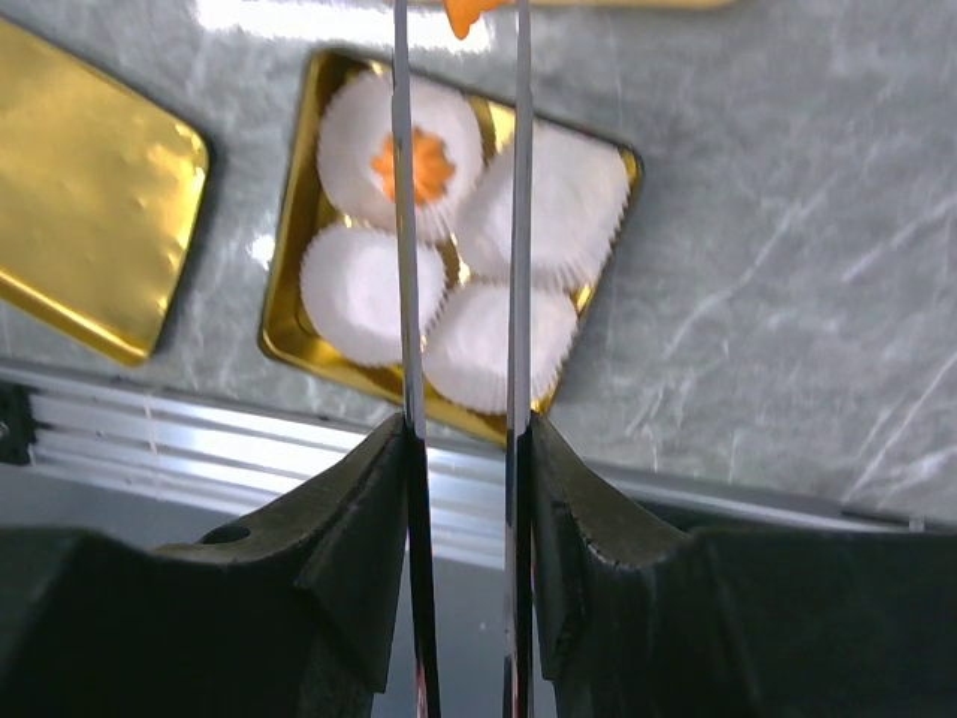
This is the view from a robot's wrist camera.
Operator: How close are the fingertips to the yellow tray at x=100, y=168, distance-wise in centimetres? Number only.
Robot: 35.6
